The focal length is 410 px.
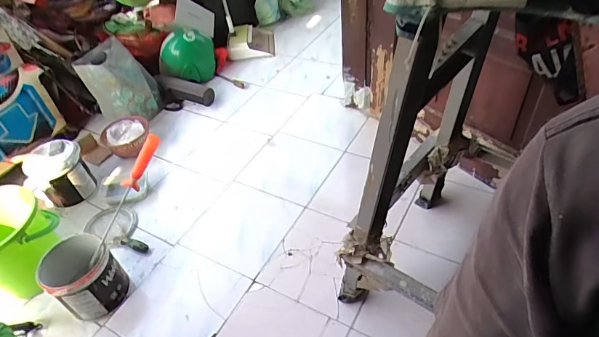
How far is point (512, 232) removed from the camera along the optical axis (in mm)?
226

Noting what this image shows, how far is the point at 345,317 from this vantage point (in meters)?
1.03

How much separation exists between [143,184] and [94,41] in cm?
89.0

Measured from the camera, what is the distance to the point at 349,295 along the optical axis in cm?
103.7

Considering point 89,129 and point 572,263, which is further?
point 89,129

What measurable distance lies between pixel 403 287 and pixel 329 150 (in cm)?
84.6

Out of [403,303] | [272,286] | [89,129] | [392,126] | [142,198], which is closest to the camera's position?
[392,126]

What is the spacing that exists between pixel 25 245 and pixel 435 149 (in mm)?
1164

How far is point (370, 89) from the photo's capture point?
164.6cm

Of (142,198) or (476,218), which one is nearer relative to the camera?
(476,218)

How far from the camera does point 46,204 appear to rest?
60.77 inches

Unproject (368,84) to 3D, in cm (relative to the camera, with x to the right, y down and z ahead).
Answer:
(27.9, -34.0, 165.2)

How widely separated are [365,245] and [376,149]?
0.24 meters

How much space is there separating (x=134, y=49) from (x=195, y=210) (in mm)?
1104

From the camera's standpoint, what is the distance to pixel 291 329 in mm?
1026

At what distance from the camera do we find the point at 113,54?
1918mm

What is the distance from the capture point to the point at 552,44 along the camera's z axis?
852 millimetres

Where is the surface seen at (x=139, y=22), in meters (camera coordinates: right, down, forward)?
(-0.852, -0.775, 2.166)

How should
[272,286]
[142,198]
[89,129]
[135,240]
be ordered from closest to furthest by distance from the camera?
[272,286]
[135,240]
[142,198]
[89,129]

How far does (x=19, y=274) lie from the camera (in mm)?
1180

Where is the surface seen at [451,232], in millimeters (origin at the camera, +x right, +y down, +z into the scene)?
(439, 183, 1174)

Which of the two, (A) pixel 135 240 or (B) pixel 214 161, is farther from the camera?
(B) pixel 214 161

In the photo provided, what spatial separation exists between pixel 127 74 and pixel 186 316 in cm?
114.6
